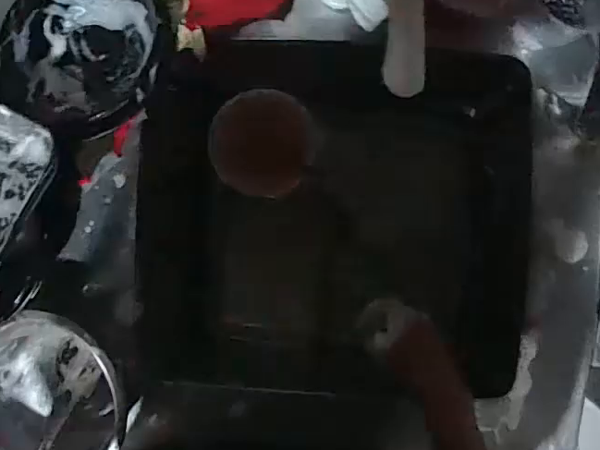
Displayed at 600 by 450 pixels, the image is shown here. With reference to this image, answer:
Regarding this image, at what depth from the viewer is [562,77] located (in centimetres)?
61.8

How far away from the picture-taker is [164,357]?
0.966m

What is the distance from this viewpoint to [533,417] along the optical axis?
62.4cm

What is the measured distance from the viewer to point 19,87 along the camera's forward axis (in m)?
0.581
